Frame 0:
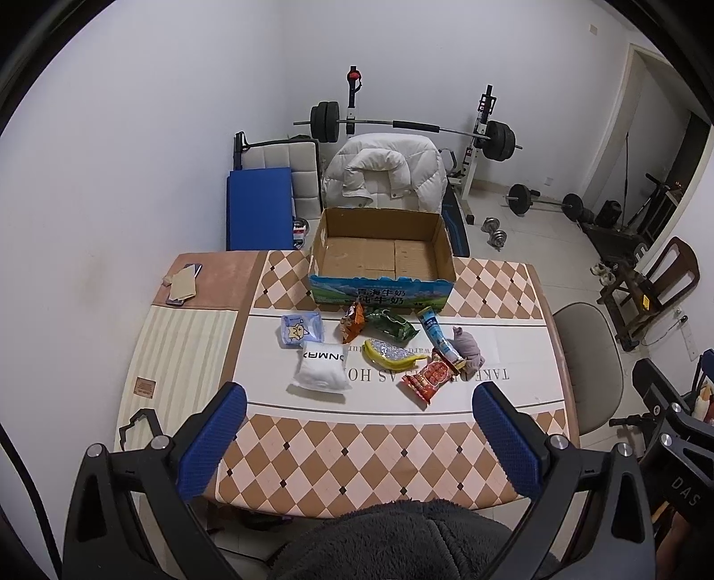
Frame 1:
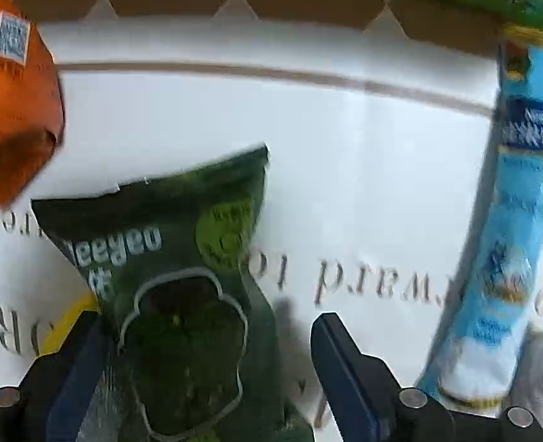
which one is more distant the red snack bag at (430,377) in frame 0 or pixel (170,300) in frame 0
It's pixel (170,300) in frame 0.
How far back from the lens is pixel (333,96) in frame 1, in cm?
It's 15.1 centimeters away.
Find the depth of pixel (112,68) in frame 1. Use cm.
Roughly 15.2 centimeters.
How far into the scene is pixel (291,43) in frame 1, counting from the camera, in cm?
Around 14.8 centimeters.
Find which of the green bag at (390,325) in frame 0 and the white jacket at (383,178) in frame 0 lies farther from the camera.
The white jacket is farther.
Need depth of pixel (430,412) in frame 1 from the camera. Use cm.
I'd say 7.2 centimeters.
